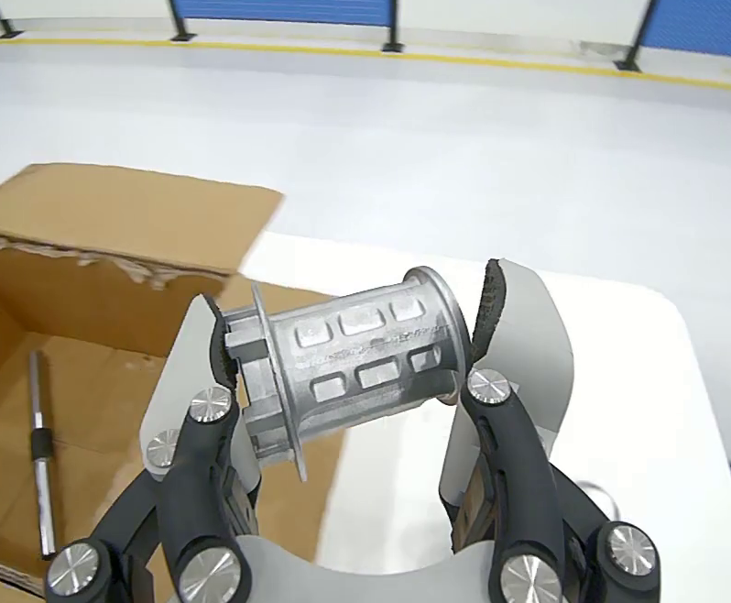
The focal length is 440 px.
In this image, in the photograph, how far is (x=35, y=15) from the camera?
114.45 inches

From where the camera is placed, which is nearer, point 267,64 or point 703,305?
point 703,305

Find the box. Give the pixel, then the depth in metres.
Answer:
(102, 216), 0.404 metres

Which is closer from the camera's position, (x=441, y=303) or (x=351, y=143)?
(x=441, y=303)

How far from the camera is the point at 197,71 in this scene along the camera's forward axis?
252.2 centimetres

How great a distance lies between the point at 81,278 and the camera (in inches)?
15.79

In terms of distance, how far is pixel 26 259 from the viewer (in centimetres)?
40.0

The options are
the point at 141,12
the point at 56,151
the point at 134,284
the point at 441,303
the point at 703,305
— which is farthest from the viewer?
the point at 141,12

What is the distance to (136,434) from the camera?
0.43m

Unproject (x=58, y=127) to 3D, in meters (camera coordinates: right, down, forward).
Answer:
(-1.506, -0.834, 2.146)

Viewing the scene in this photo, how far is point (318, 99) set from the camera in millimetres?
2294

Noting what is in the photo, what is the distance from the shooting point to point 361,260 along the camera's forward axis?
0.58m

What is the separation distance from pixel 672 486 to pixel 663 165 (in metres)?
2.04

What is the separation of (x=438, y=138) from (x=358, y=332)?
2.07 m

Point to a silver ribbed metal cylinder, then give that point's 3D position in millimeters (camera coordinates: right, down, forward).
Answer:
(343, 373), at (-9, 25, 149)

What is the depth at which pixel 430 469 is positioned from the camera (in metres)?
0.42

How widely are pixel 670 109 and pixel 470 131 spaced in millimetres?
1232

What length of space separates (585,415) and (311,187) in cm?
154.7

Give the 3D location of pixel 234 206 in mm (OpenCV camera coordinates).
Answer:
(-125, -84, 410)
